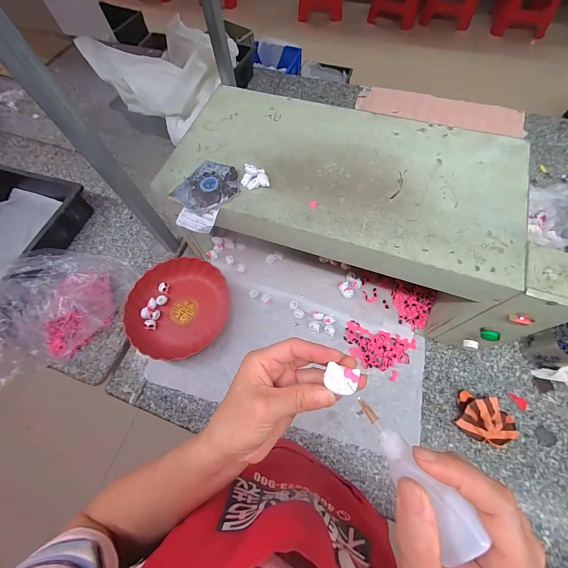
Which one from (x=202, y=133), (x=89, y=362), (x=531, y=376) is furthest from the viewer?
(x=89, y=362)

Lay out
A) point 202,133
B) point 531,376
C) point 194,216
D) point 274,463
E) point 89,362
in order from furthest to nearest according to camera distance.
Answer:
1. point 89,362
2. point 531,376
3. point 202,133
4. point 194,216
5. point 274,463

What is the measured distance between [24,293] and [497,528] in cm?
85.1

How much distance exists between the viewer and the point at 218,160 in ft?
1.588

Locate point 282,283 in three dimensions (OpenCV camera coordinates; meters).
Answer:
(-0.003, -0.001, 0.684)

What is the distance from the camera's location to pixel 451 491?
5.92 inches

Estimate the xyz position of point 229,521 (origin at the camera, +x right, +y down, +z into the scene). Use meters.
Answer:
(-0.045, 0.199, 0.234)

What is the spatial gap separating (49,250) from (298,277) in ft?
1.966

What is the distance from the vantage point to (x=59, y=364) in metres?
0.656

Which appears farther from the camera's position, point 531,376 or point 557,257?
point 531,376

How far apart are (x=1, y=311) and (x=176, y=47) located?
93.1 centimetres

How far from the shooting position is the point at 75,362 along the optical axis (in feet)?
2.146

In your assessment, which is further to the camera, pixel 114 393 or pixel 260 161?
pixel 114 393

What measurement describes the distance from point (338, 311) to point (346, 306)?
22 millimetres

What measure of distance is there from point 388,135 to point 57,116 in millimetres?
524

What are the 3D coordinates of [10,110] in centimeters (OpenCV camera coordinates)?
(-106.9, -67.8, 107.7)

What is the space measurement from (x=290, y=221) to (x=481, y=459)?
58.2cm

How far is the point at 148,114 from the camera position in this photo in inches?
32.42

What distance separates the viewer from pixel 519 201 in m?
0.418

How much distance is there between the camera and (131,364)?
2.133ft

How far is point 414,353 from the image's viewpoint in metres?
0.616

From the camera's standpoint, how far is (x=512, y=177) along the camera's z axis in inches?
17.11

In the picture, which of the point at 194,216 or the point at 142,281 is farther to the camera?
the point at 142,281
